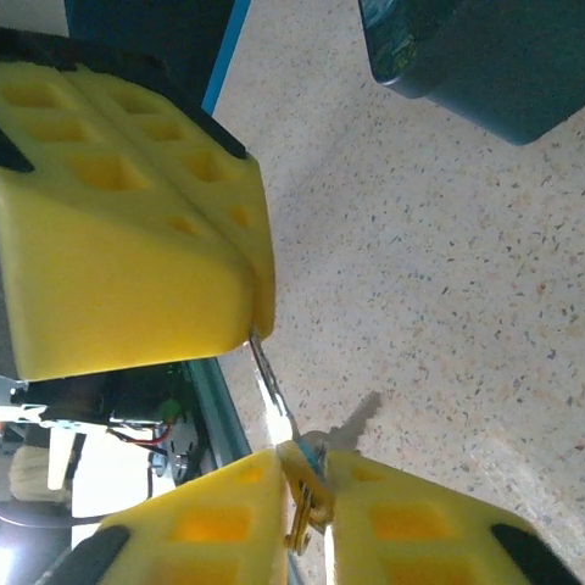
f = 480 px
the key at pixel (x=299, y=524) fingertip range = 0.8in
